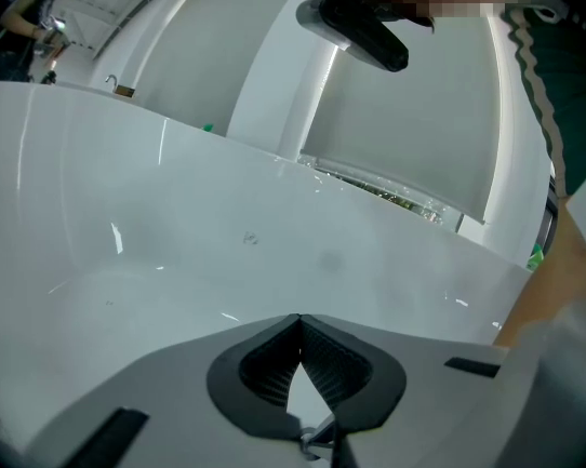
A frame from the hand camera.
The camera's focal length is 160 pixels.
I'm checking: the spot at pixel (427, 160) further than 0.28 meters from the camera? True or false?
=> true
